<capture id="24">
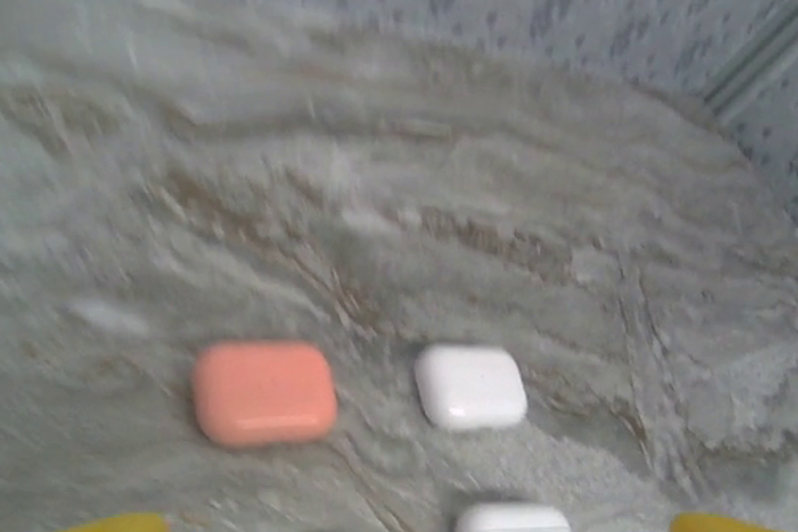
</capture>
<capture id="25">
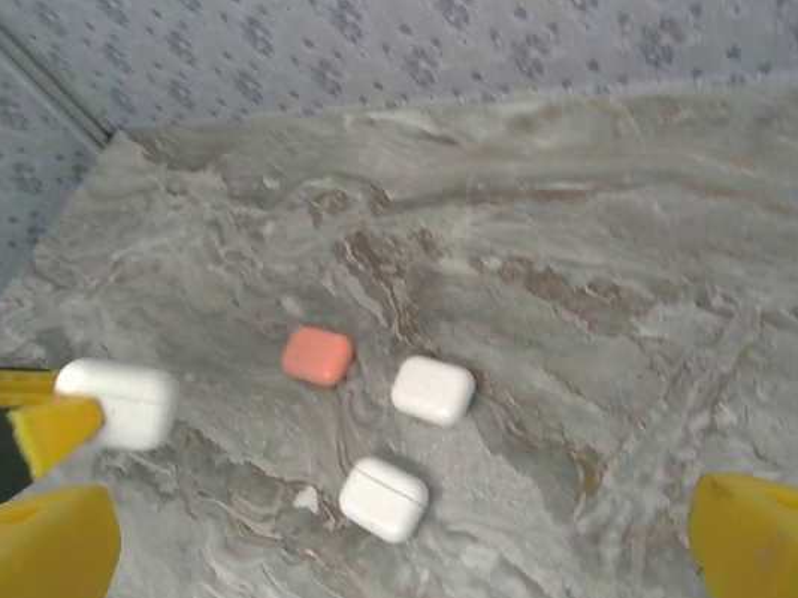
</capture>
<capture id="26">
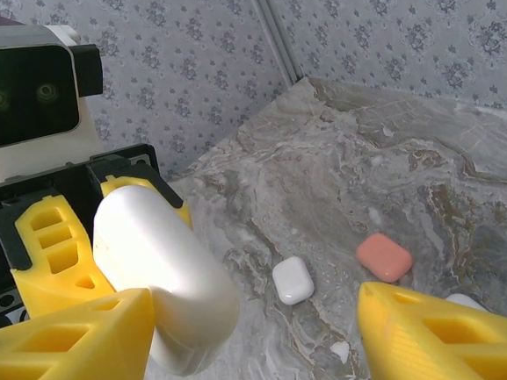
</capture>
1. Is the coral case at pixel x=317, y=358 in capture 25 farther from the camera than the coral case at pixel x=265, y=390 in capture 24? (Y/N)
Y
